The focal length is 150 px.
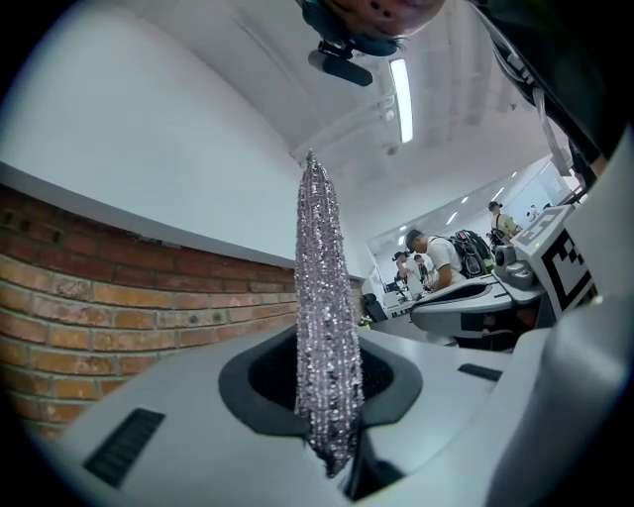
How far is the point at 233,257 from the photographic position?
1.901 ft

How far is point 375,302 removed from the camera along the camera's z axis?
2.337m

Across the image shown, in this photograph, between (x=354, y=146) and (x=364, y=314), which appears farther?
(x=364, y=314)

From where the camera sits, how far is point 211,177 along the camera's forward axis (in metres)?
0.430

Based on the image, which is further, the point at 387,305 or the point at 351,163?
the point at 387,305

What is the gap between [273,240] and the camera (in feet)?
2.087

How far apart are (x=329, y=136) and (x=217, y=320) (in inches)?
87.85

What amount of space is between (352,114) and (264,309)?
2240mm

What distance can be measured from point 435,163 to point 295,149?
299.3 cm

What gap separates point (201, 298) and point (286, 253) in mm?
391

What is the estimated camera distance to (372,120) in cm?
125.1

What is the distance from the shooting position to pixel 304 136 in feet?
5.369

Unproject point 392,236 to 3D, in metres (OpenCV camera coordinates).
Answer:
(1.503, -0.276, 2.699)

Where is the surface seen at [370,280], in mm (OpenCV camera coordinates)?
(955, 516, 2436)

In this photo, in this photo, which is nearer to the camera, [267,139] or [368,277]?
[267,139]

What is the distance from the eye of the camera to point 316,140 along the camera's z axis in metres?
1.725

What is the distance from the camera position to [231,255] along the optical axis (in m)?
0.533
